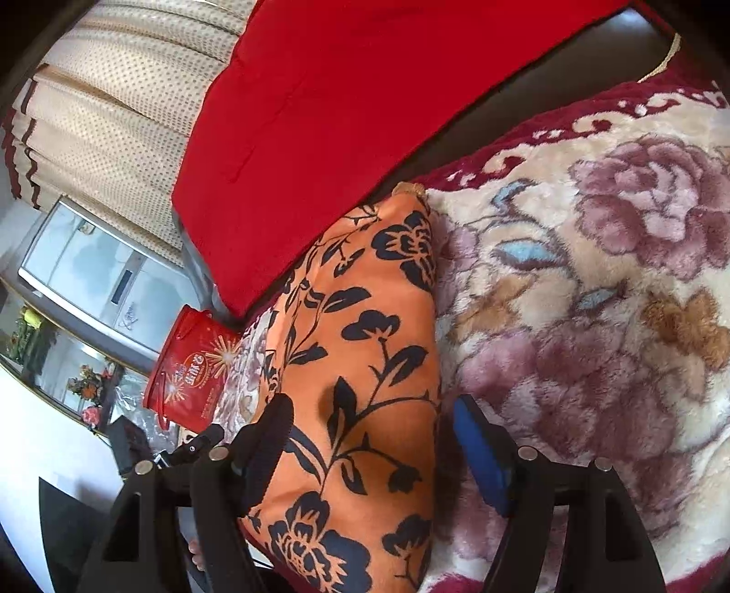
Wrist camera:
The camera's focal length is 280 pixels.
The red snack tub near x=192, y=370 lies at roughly twenty-four inches from the camera.
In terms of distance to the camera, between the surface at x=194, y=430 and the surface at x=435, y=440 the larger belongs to the surface at x=194, y=430.
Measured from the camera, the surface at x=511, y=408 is five inches away.
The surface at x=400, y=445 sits four inches from the camera.
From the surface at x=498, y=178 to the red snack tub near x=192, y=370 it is twenty-nine inches.
